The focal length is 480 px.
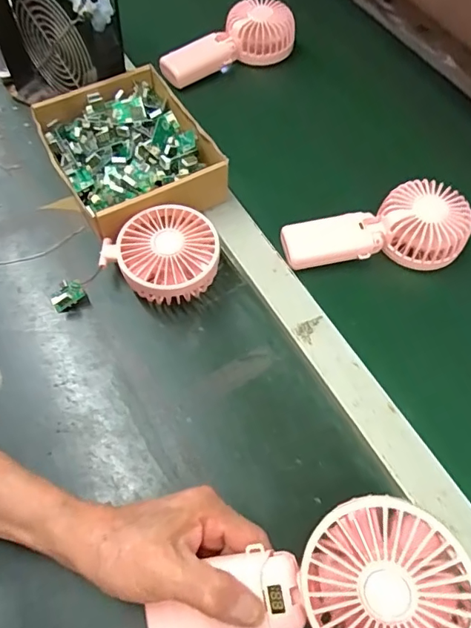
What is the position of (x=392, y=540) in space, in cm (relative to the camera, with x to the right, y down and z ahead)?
(8.3, 12.0, 25.4)

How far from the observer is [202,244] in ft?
1.378

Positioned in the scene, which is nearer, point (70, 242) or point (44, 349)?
point (44, 349)

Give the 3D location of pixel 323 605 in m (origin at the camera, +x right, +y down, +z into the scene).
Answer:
(0.047, 0.157, 0.256)

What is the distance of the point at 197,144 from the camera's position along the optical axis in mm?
472

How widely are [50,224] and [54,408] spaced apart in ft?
0.623

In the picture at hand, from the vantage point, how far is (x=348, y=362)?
0.412 metres

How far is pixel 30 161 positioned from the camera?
0.502 metres

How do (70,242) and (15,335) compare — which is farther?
(70,242)

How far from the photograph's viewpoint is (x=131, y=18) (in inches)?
33.50

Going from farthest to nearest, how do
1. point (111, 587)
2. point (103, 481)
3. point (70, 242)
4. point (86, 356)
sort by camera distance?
point (70, 242)
point (86, 356)
point (103, 481)
point (111, 587)

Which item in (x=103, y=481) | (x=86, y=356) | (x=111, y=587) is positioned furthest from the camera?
(x=86, y=356)

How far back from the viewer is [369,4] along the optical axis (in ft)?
2.239

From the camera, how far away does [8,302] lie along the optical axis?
42.5 centimetres

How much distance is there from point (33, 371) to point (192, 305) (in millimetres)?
146

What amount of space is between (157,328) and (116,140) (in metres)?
0.193

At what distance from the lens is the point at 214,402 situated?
0.397 m

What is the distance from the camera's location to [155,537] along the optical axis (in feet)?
0.892

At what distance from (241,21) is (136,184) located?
12.14 inches

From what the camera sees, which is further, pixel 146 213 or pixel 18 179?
pixel 18 179

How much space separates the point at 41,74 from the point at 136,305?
30.9 cm

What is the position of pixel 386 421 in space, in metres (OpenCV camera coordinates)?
(0.124, 0.088, 0.391)

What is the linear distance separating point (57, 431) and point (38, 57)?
1.343ft
